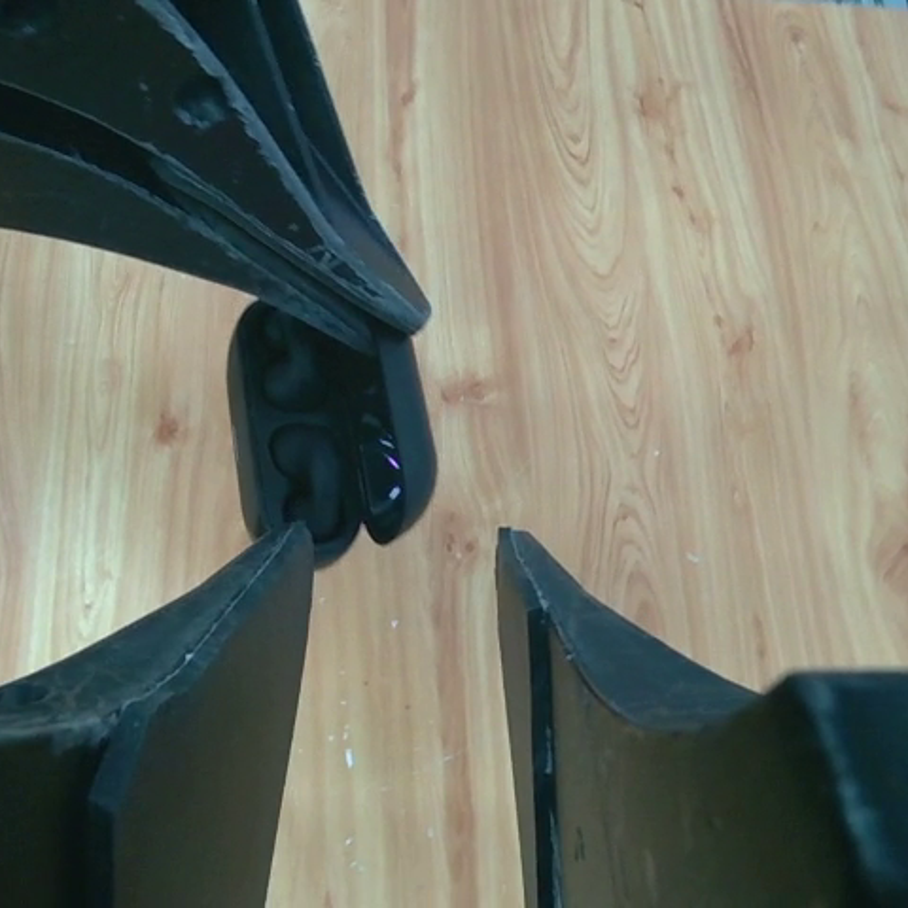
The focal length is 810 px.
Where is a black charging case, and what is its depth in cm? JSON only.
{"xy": [328, 401], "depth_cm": 18.3}
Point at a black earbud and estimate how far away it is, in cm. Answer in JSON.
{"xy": [305, 458], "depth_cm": 17.8}
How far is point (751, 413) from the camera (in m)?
0.500
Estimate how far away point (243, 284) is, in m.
0.154
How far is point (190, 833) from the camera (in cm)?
7.6
